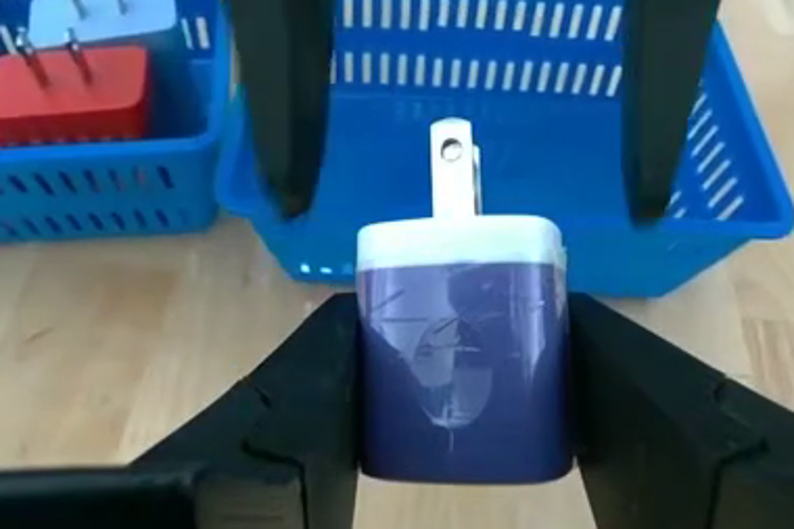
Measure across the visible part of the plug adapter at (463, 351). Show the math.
Real size ≈ 5.0 cm
Edges: (457, 117), (467, 483)
Size in pixels = √((467 − 457)² + (483 − 117)²) = 366 px
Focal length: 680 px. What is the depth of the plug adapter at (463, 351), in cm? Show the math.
Depth = focal length × real size / size in pixels = 680 × 5.0 / 366 = 9.3 cm
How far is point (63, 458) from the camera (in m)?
0.19
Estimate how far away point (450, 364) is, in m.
0.09
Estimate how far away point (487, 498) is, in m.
0.18
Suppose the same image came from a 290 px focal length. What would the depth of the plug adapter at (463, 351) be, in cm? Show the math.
Depth = focal length × real size / size in pixels = 290 × 5.0 / 366 = 4.0 cm
